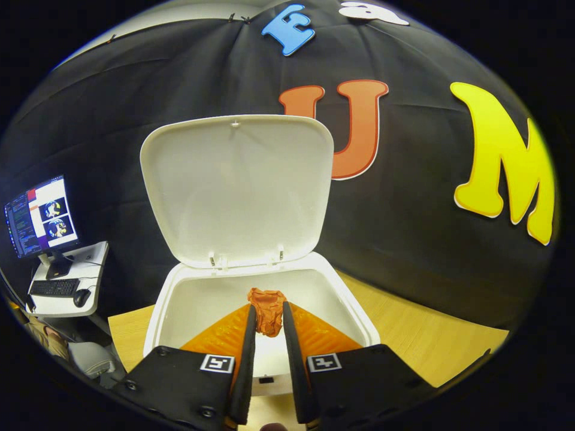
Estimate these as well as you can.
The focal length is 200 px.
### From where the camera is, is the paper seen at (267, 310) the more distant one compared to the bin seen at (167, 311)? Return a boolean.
false

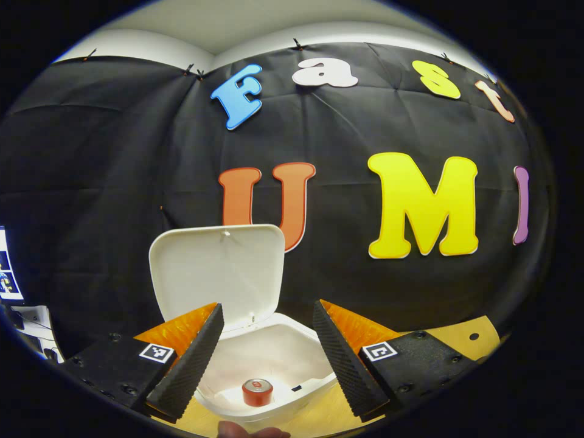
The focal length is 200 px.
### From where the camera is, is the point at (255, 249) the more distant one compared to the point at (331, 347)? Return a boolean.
true

